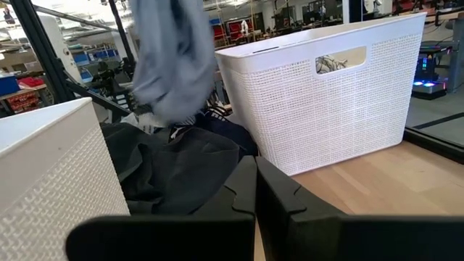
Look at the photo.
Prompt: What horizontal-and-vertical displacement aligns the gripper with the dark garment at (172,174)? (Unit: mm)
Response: About 104 mm left and 143 mm down.

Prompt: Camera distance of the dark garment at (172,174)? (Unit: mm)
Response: Its depth is about 373 mm.

